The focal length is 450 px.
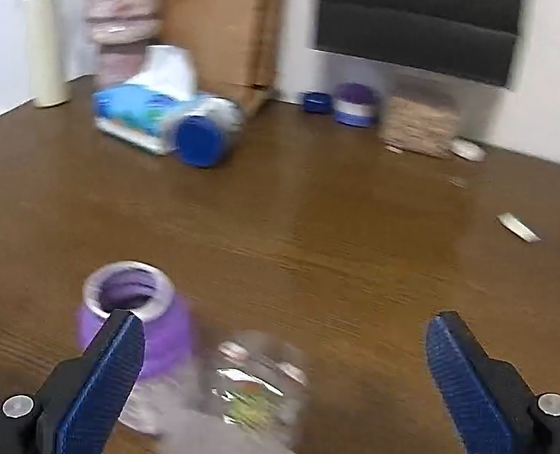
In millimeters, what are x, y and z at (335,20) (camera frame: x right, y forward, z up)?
(67, 489, 246)

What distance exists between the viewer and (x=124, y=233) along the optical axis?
403 mm

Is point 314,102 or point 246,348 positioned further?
point 314,102

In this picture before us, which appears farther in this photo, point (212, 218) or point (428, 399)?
point (212, 218)

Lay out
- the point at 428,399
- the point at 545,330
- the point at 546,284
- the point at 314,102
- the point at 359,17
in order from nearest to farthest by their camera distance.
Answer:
the point at 428,399 → the point at 545,330 → the point at 546,284 → the point at 359,17 → the point at 314,102

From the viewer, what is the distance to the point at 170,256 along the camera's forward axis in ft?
1.254

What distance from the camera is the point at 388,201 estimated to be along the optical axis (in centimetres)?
47.1

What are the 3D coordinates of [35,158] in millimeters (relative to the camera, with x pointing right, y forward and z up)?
(-317, 511, 84)

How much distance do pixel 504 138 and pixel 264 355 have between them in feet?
1.791

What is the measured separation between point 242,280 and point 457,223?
234mm

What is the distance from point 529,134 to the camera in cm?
58.4

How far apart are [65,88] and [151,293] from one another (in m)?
0.583

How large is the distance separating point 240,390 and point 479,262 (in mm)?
281

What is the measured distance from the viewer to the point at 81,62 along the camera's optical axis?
2.647 feet

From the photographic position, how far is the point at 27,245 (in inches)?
14.84

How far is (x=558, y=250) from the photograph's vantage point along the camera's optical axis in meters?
0.408

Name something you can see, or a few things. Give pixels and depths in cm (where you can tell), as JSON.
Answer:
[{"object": "brown table", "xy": [364, 254], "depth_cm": 39.9}, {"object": "upright purple-and-white jar", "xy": [168, 338], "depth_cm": 21.1}, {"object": "clear glass cup", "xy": [235, 428]}]

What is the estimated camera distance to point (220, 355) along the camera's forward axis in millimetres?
231
